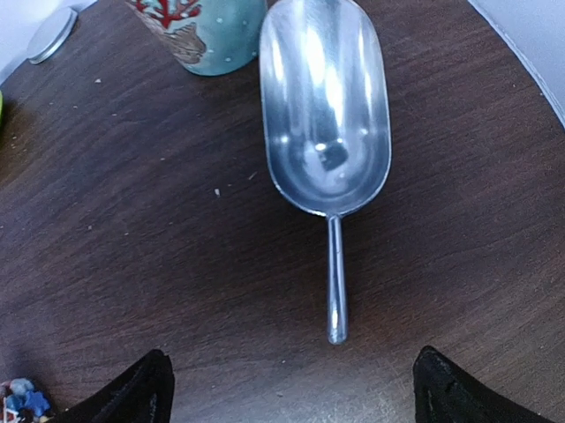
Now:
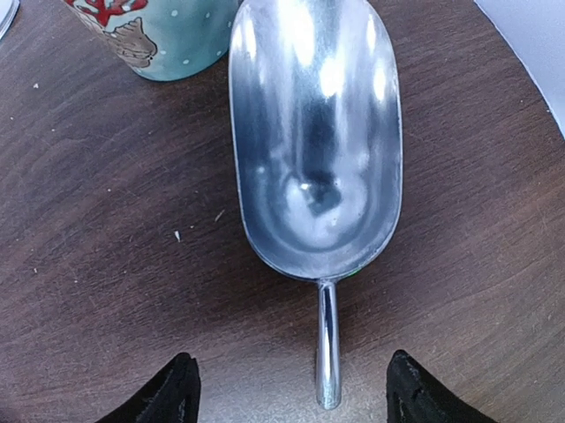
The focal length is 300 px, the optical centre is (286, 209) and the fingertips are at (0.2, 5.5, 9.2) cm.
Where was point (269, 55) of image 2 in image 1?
[289, 50]
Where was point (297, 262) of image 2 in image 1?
[312, 202]
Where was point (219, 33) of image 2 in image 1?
[253, 37]
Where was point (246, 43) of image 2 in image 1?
[272, 41]
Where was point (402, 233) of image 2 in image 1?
[402, 192]
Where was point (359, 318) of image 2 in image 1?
[366, 263]
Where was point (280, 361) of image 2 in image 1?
[296, 299]
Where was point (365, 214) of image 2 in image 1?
[365, 168]
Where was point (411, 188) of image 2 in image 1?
[410, 155]
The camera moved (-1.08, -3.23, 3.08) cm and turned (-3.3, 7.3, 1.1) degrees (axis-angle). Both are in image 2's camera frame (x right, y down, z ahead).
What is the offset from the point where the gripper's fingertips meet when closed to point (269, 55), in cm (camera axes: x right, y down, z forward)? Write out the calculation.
In image 1: (289, 50)
Lens distortion: too large to triangulate
Estimated depth ~ 8.9 cm
Right of the camera ~ -0.6 cm
Down from the camera ~ -5.1 cm
From the fingertips = (right, down, depth) - fingertips = (-0.6, -5.1, 8.9) - (0.2, 5.5, 9.2) = (-0.8, -10.6, -0.3) cm
Between the fingers? no
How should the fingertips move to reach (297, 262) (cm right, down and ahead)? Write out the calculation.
In image 1: (312, 202)
Lens distortion: small
With the camera's turn undone = (312, 202) rotated by (3.3, -7.3, -1.1) degrees = (273, 185)
Disparity in y = 185 - 262 = -77 px
Pixels from centre = 185 - 209 = -24 px
Depth = (focal length * move down - pixels from centre * move ahead) / disparity = (300 * (-3.23) - (-24) * 3.08) / (-77) = (-969 - (-73.92)) / (-77) = -895.08 / (-77) = 11.6 cm
Right of the camera = (x - centre x) * depth / focal length = (297 - 286) * 11.6 / 300 = 0.4 cm
Down from the camera = (y - centre y) * depth / focal length = (262 - 209) * 11.6 / 300 = 2.0 cm
From the fingertips = (right, down, depth) - fingertips = (0.4, 2.0, 11.6) - (0.2, 5.5, 9.2) = (0.2, -3.5, 2.4) cm
Between the fingers? no
